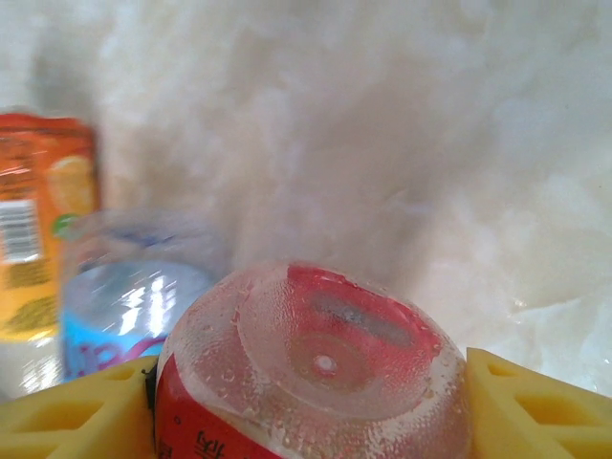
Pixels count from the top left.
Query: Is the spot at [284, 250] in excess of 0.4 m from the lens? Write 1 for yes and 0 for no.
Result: 0
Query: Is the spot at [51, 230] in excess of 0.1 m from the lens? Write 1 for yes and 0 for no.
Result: 1
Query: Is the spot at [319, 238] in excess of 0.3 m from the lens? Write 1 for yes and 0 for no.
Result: 0
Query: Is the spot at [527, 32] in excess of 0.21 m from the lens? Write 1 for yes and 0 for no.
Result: 0
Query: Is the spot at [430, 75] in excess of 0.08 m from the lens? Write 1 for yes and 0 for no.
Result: 1
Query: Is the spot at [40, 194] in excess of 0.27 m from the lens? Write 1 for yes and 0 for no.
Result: 0
